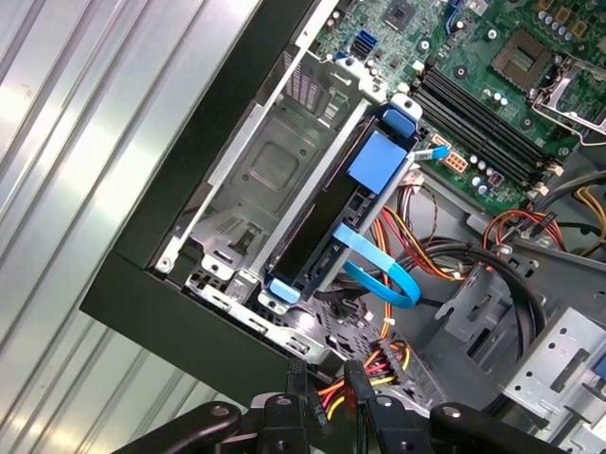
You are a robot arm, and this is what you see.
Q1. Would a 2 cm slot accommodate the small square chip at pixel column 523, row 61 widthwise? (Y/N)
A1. N.

